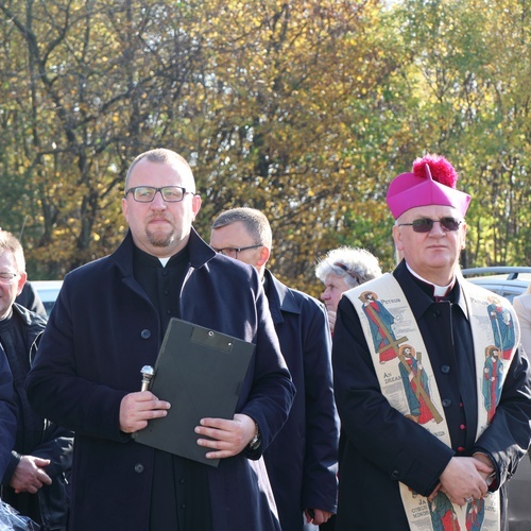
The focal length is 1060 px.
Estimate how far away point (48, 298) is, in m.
8.19
